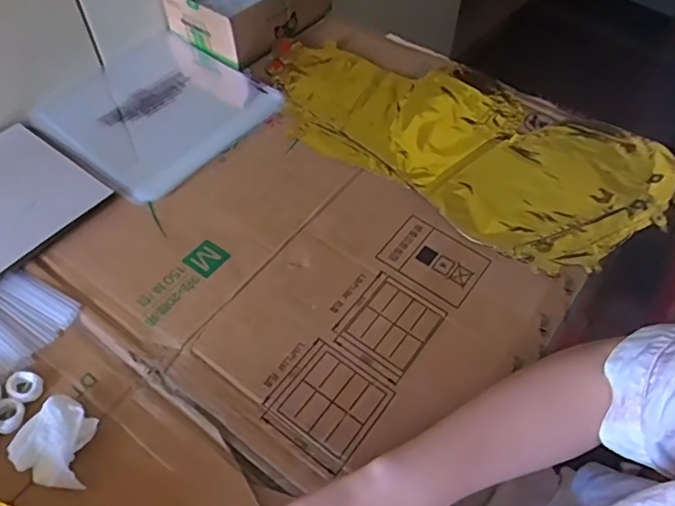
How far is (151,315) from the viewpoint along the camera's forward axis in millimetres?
504

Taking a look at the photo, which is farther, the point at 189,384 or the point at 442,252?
the point at 442,252

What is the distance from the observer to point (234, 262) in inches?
21.34

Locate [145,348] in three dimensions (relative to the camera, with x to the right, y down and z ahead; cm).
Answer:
(-16.3, 8.1, 48.8)

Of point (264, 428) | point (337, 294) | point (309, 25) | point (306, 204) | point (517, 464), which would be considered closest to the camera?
point (517, 464)

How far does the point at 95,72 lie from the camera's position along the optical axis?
0.70 meters

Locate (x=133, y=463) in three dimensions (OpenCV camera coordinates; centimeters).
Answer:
(-15.3, 15.8, 43.3)

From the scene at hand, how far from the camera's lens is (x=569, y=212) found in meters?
0.60

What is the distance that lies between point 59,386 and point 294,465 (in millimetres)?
202

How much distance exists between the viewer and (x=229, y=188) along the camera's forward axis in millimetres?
605

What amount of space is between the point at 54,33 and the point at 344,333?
46.4 cm

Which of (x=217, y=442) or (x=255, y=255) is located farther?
(x=255, y=255)

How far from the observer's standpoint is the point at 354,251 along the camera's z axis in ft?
1.83

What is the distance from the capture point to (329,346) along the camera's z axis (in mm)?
494

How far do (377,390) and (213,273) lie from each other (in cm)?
18.7

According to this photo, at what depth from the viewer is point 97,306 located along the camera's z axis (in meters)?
0.51

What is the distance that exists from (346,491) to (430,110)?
1.462 feet

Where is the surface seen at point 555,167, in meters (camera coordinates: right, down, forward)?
(0.239, -0.094, 0.627)

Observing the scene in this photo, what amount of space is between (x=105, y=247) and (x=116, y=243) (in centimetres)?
1.0

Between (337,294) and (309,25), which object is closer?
(337,294)

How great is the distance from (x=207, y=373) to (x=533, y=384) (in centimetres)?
25.7

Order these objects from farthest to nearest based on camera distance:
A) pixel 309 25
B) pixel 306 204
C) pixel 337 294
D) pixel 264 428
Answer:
pixel 309 25
pixel 306 204
pixel 337 294
pixel 264 428

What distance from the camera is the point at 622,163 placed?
25.37 inches
